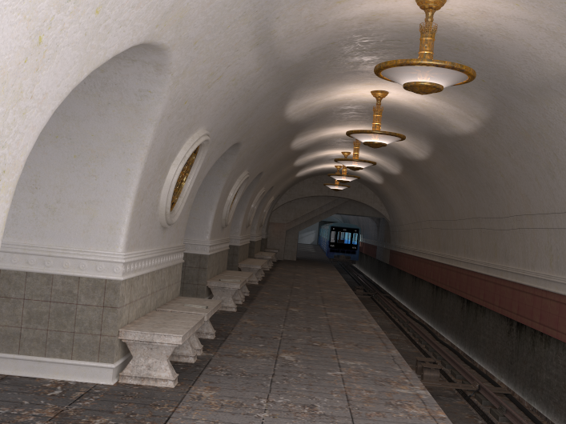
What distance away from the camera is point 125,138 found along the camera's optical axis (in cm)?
642

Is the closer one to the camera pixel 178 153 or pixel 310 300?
pixel 178 153

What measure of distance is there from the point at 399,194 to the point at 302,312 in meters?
12.4

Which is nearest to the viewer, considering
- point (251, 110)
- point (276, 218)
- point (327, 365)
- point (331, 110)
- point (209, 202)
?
point (327, 365)

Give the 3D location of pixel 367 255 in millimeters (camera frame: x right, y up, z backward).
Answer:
(5215, -2682, -43545)

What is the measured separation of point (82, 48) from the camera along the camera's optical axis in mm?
4016

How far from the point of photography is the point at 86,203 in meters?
6.65

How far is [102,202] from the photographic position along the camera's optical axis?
6.64 m

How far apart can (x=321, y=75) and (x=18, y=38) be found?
7087mm

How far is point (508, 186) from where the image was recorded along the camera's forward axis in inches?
489

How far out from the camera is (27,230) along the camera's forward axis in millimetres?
6684

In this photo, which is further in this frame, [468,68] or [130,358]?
[130,358]

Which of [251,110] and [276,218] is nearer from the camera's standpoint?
[251,110]

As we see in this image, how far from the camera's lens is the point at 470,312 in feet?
54.1

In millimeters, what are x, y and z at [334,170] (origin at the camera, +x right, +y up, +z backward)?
(2054, 1683, -28423)

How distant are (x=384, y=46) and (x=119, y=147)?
401 cm

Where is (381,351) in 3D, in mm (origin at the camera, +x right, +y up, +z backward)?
(1365, -1937, -9820)

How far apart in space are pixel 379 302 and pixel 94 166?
22096mm

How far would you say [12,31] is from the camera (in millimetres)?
3241

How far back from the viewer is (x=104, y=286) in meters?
6.65

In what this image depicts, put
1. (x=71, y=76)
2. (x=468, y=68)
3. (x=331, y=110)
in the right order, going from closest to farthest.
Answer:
(x=71, y=76) → (x=468, y=68) → (x=331, y=110)

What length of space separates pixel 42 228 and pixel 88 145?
0.92m

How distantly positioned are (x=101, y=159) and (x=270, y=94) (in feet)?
12.2
